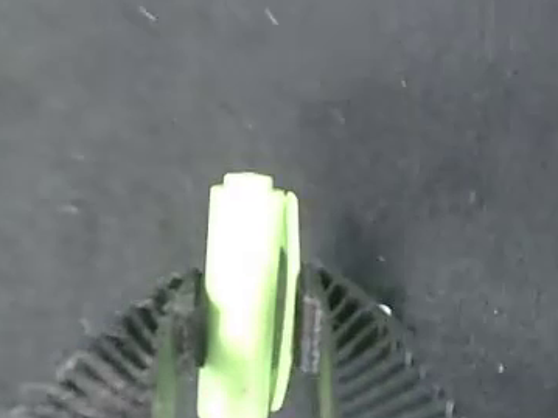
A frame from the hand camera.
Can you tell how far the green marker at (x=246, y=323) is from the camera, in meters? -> That's 0.122 meters.
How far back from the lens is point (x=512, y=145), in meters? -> 0.150 meters from the camera.
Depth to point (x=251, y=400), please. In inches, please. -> Looks like 5.0 inches.
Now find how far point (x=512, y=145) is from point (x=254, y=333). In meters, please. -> Around 0.070 meters.
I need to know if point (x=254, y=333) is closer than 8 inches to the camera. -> Yep.
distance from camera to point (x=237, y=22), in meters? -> The camera is 0.147 meters from point (x=237, y=22).
